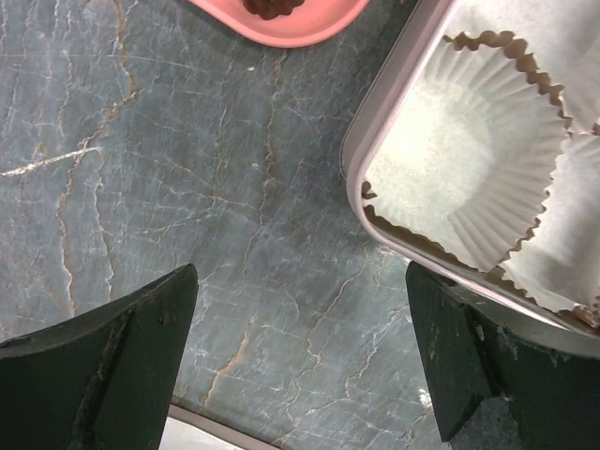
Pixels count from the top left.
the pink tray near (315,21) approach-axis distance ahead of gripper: 2.5 in
